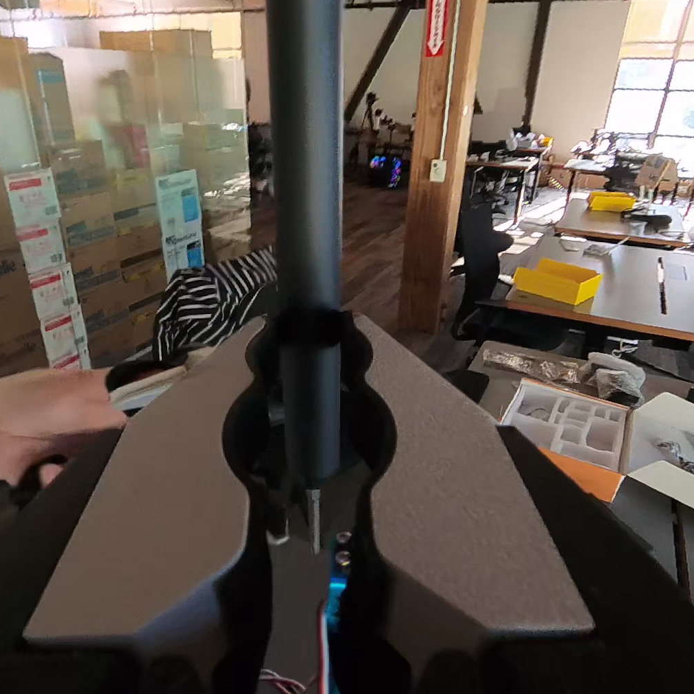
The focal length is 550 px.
<question>Give the depth of pixel (528, 291) relative to the camera. Measure in cm. Reply in plain English.</question>
<answer>Looking through the camera, pixel (528, 291) is about 243.7 cm away.</answer>
<question>Estimate, in the real 3D scene, the distance from pixel (412, 634) to the screwdriver at (300, 106). Measure in cm. Reply in plain English.</question>
<answer>A straight line from pixel (412, 634) to the screwdriver at (300, 106) would be 9.6 cm long.</answer>
<question>Which of these is closer to the viewer: pixel (666, 397) or pixel (378, 431)? Reply in plain English.</question>
<answer>Out of pixel (666, 397) and pixel (378, 431), closest to the camera is pixel (378, 431).</answer>
